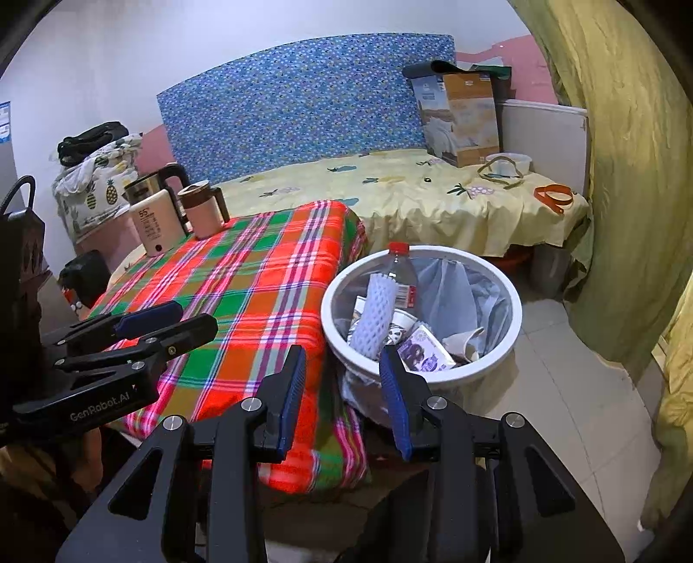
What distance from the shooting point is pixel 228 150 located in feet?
4.71

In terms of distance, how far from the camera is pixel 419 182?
3.000 ft

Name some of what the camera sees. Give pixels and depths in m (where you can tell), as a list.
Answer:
- white bin [516, 323]: 0.234 m
- tabletop [260, 277]: 0.402 m
- slick bottle [401, 277]
- foam sleeve [375, 314]: 0.309 m

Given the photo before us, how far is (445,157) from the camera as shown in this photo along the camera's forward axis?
4.074 feet

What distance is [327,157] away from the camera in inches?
59.61

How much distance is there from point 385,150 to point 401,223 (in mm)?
1021

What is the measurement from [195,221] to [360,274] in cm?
45.7

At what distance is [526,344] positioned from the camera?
2.488 feet

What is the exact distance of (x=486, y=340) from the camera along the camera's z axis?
13.03 inches

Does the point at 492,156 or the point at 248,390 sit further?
the point at 492,156

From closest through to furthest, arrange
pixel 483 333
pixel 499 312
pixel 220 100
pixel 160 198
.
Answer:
1. pixel 499 312
2. pixel 483 333
3. pixel 160 198
4. pixel 220 100

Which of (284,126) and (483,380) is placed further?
(284,126)

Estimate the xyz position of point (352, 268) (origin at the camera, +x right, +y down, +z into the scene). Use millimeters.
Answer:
(20, -27, 372)

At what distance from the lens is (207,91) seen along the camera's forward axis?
1185mm

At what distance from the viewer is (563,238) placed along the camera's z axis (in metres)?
0.67

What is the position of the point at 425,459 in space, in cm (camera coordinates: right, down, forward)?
(2.7, 5.2, 6.6)

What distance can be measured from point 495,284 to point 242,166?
5.401 feet

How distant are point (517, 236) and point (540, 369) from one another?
0.45 metres
